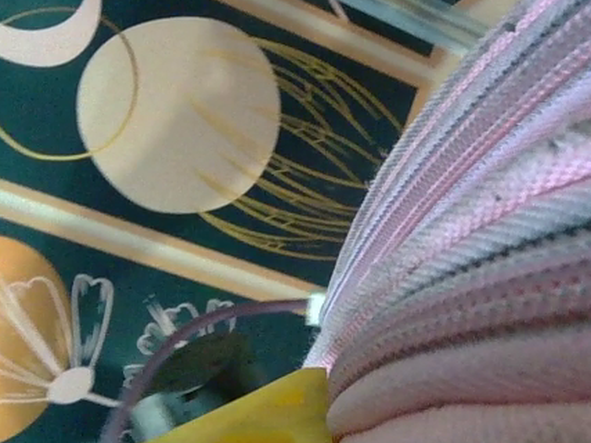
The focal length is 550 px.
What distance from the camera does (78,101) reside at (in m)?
0.674

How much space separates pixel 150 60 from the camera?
27.00 inches

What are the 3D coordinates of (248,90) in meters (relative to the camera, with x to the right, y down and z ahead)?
(-0.061, -0.171, 0.712)

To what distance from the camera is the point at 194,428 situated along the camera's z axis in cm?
7.4

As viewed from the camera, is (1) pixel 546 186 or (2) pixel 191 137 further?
(2) pixel 191 137

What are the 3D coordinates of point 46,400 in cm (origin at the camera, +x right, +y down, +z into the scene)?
(-30.3, 21.8, 68.9)

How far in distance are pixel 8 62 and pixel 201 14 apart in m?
0.236

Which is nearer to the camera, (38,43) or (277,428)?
(277,428)

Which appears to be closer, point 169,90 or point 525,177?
point 525,177

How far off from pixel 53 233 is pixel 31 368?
166 millimetres

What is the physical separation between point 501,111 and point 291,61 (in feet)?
2.228

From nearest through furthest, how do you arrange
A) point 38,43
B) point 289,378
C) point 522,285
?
point 522,285 → point 289,378 → point 38,43

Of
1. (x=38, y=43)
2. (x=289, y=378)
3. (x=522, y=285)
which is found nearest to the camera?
(x=522, y=285)

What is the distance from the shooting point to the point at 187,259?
71.3cm

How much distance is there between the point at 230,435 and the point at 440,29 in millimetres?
751

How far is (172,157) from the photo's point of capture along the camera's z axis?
70.1 centimetres

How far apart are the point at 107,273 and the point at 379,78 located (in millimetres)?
440

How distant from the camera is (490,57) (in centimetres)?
7.3

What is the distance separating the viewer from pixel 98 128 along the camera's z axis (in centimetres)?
68.1

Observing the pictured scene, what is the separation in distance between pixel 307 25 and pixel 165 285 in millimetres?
389

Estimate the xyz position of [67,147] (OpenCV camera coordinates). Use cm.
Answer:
(-27.8, -9.1, 67.6)

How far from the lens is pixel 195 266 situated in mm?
715

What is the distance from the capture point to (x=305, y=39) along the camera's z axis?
0.721 metres
